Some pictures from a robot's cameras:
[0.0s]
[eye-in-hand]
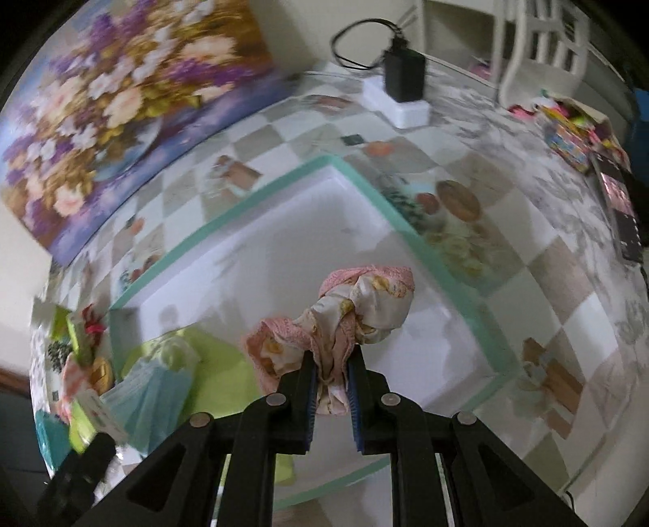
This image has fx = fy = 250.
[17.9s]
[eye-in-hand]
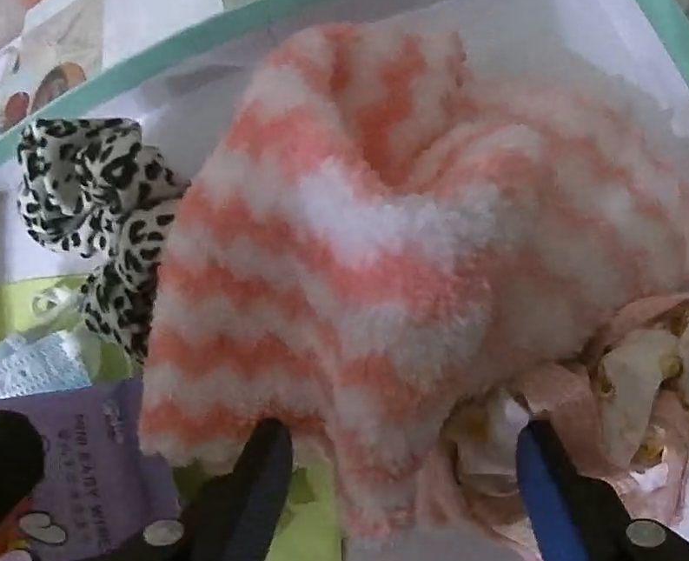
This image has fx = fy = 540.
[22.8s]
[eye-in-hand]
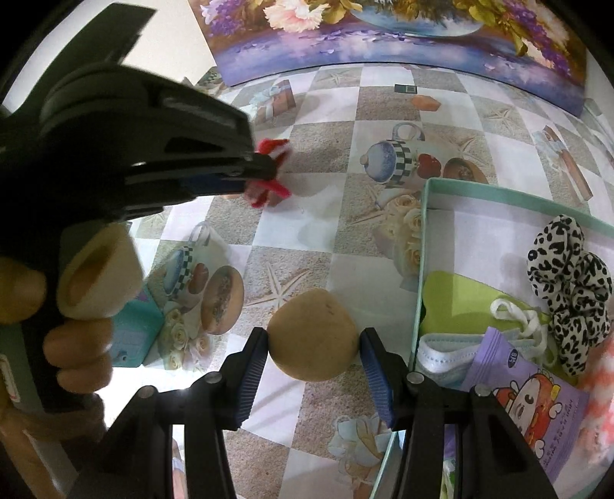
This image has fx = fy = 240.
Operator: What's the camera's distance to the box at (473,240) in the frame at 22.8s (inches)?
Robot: About 4.8 in.
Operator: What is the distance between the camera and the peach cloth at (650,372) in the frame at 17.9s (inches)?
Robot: The depth is 4.3 in.
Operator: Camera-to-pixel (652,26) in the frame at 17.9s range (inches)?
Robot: It's 5.5 in away.
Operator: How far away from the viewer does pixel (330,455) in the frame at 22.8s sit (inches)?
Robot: The camera is 4.4 in from pixel (330,455) in the frame at 22.8s.
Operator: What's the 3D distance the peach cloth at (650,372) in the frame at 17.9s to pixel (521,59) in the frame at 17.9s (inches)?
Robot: They're about 4.3 in apart.
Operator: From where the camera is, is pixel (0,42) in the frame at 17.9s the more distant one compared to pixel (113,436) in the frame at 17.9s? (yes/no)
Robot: yes
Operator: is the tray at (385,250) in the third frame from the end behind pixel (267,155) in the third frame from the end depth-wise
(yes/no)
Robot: no
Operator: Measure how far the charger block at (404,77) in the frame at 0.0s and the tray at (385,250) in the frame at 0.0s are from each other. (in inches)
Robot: 8.1 in
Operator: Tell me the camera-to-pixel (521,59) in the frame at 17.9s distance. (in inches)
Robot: I'd say 6.3 in.
